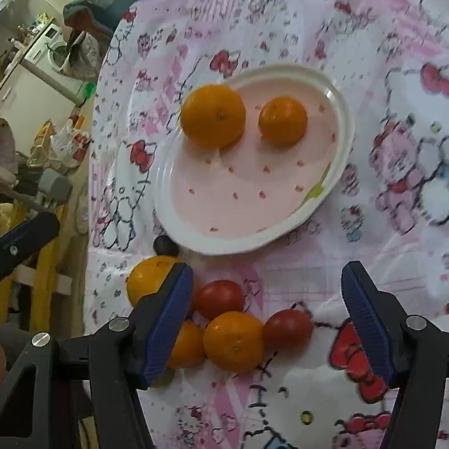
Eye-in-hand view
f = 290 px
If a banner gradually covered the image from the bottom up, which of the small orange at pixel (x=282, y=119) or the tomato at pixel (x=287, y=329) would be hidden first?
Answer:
the tomato
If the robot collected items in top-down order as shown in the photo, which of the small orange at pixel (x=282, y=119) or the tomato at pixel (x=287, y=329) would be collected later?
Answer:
the tomato
